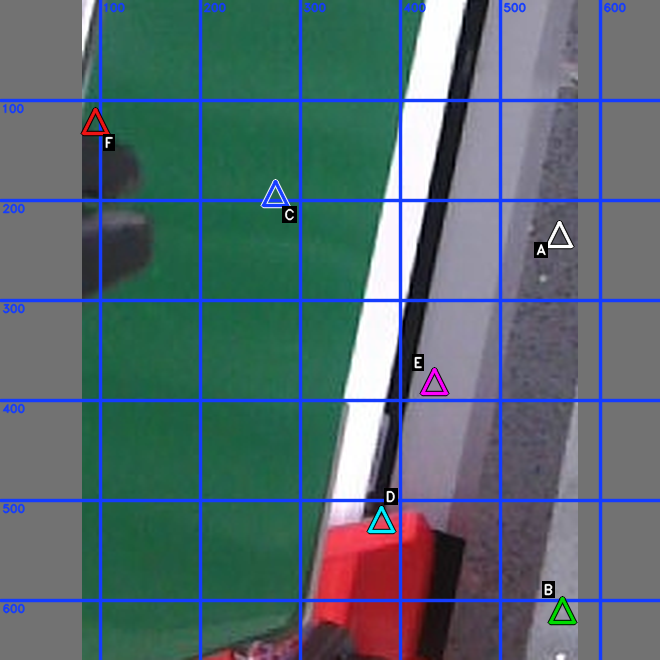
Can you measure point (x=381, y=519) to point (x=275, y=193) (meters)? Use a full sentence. The Euclidean distance from point (x=381, y=519) to point (x=275, y=193) measures 0.235 metres.
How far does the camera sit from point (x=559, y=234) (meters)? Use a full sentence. The z-distance from the camera to point (x=559, y=234) is 0.535 metres.
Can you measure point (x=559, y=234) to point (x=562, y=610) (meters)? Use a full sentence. The real-world distance between point (x=559, y=234) and point (x=562, y=610) is approximately 0.175 metres.
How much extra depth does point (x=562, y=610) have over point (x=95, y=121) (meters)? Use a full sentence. The offset in depth of point (x=562, y=610) relative to point (x=95, y=121) is 0.296 metres.
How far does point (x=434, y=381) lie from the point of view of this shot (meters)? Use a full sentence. Point (x=434, y=381) lies at roughly 0.575 metres from the camera.
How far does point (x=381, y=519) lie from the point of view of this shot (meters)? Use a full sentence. The camera is separated from point (x=381, y=519) by 0.533 metres.
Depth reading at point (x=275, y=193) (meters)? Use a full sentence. Relative to the camera, point (x=275, y=193) sits at a depth of 0.336 metres.
